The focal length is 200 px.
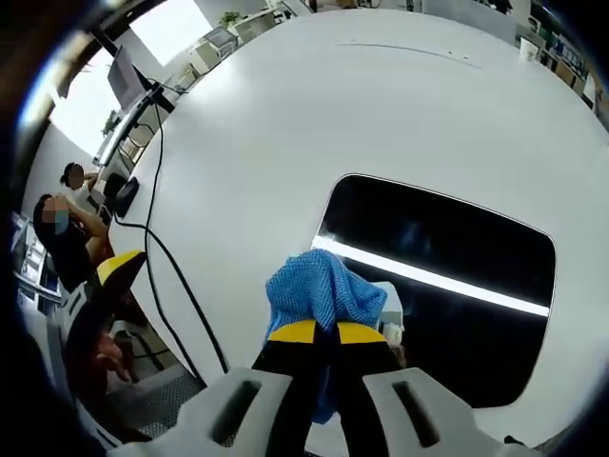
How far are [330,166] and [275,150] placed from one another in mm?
68

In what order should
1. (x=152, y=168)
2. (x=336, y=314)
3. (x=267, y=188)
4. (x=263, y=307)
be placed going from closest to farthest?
1. (x=336, y=314)
2. (x=263, y=307)
3. (x=267, y=188)
4. (x=152, y=168)

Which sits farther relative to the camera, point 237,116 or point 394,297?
point 237,116

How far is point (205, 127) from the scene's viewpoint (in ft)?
0.894

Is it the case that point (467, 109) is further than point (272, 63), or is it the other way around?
point (272, 63)

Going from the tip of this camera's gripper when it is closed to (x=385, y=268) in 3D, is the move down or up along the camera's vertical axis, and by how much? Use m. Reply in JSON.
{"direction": "up", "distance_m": 0.029}

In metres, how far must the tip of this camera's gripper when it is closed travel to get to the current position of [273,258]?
0.064

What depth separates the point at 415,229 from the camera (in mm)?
132

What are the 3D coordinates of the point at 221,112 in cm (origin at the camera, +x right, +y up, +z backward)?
(-16.4, 20.4, -27.4)

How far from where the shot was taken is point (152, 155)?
0.320 m

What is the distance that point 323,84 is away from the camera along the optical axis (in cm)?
22.7

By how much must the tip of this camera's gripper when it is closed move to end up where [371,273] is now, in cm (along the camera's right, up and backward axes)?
(2.7, 2.6, -0.3)

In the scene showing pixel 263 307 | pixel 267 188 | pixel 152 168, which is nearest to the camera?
pixel 263 307

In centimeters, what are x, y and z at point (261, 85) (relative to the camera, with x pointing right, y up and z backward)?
(-9.6, 25.6, -27.3)

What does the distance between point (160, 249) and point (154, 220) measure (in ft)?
0.202

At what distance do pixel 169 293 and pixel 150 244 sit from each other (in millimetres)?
95

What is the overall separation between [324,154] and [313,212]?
61mm

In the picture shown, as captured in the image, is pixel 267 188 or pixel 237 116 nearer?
pixel 267 188

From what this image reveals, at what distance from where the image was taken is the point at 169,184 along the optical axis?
0.803 ft

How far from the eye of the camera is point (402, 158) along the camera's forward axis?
15.7 cm

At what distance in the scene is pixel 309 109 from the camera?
211 millimetres

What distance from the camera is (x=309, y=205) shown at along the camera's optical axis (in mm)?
165

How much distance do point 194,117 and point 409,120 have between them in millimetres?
395

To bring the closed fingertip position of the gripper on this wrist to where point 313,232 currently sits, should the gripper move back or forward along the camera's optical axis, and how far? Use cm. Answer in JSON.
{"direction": "forward", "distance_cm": 2.8}

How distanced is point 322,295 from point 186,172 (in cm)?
26.4

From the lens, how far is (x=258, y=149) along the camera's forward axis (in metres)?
0.207

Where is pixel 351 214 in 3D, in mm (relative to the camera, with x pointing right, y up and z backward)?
(27, 12, -149)
